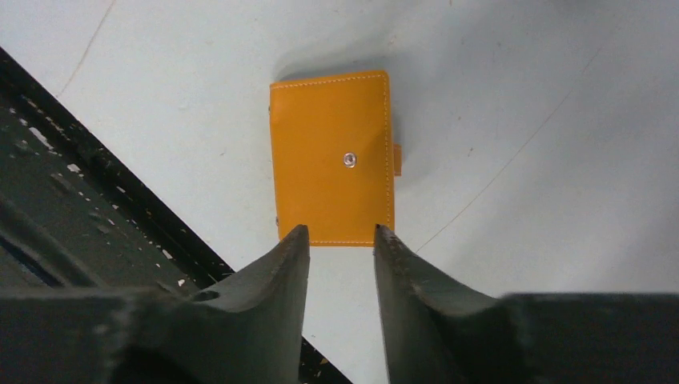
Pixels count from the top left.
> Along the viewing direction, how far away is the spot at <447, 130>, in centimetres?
25.5 centimetres
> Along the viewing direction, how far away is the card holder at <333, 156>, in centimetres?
20.8 centimetres
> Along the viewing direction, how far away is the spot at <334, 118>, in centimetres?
20.7 centimetres
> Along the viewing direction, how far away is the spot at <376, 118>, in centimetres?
20.1 centimetres
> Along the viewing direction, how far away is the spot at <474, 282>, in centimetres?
27.0 centimetres
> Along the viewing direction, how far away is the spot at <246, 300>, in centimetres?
7.3 centimetres
